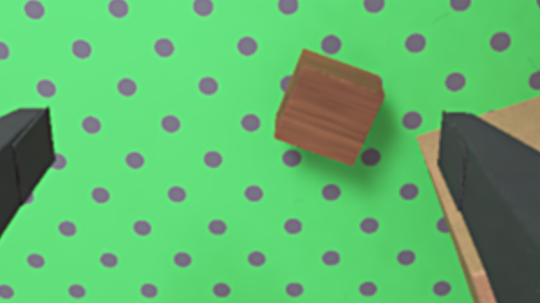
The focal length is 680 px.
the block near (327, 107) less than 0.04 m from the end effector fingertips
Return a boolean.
false
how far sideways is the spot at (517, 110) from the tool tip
right by 0.097 m
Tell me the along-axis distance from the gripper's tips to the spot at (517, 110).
0.082 m
